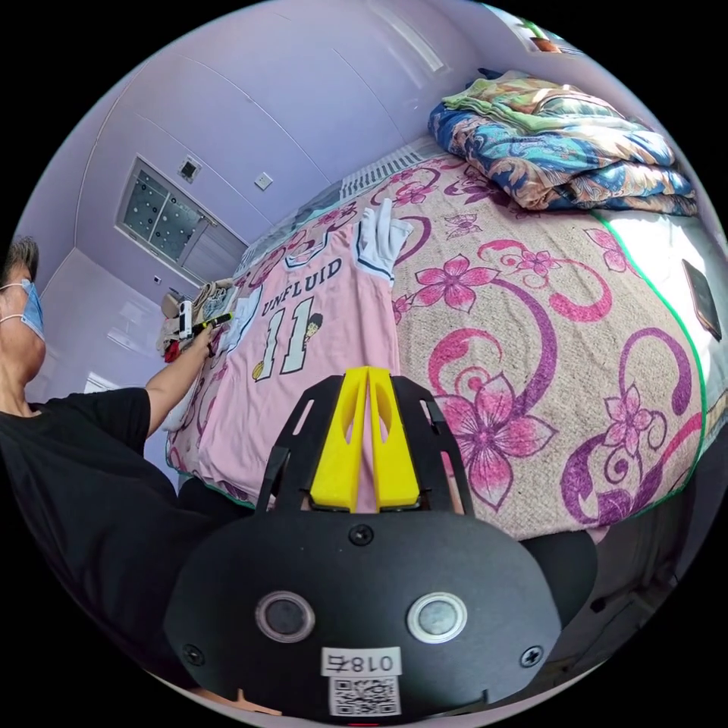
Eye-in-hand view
pixel (288,304)/pixel (245,262) farther from lens: pixel (245,262)
pixel (481,208) camera depth (cm): 36.3
depth to pixel (346,240) (cm): 57.5
camera depth of pixel (241,247) (cm): 163.1
straight-line distance pixel (346,240) to pixel (288,304) (cm): 26.1
spatial distance pixel (245,262) to pixel (241,247) (cm): 53.8
